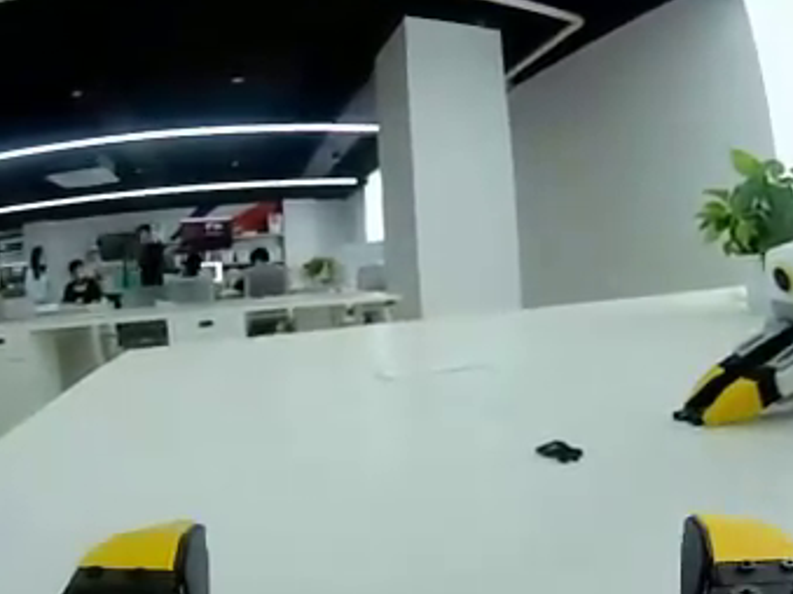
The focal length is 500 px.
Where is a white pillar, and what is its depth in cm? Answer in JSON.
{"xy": [447, 167], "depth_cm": 316.8}
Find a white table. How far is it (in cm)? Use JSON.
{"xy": [361, 506], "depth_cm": 27.2}
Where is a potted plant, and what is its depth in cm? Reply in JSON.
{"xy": [766, 206], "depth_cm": 89.2}
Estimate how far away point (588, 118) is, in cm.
318.3
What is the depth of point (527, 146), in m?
3.794
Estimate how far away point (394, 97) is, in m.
3.245
